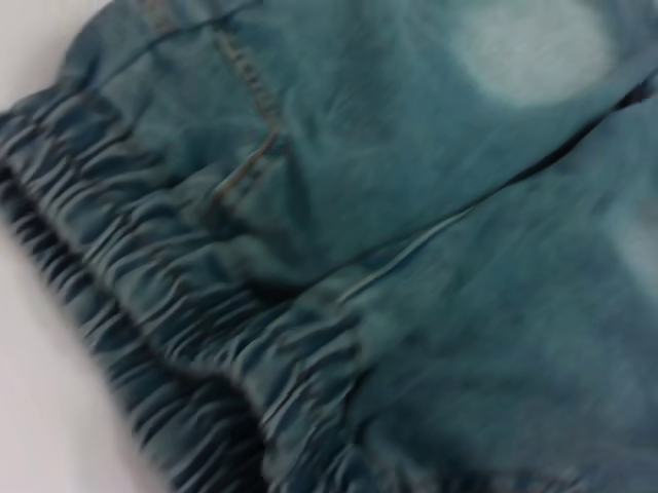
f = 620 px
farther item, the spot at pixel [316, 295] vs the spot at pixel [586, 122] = the spot at pixel [586, 122]
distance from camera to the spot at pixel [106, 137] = 230 millimeters
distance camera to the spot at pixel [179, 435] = 199 millimeters
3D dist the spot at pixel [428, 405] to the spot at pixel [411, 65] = 176 millimeters
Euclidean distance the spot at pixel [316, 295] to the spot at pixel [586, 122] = 202 millimeters
